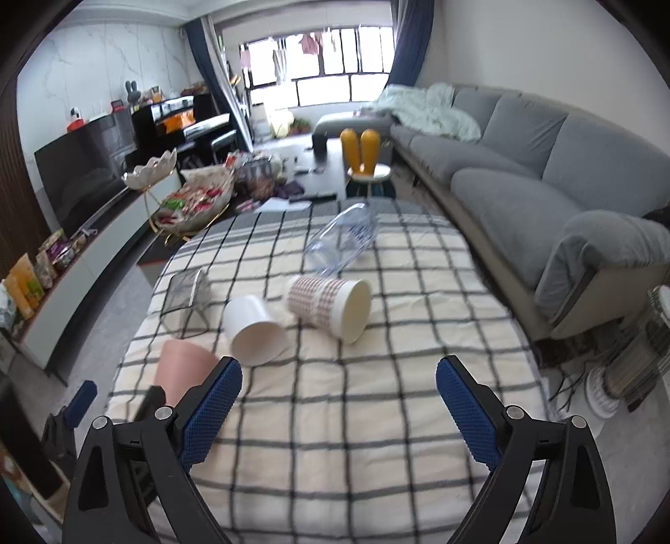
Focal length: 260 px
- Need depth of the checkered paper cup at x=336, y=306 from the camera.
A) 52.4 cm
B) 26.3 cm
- B
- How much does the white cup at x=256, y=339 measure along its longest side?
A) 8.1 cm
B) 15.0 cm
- A
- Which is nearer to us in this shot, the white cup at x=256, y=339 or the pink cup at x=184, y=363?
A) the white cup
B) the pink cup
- B
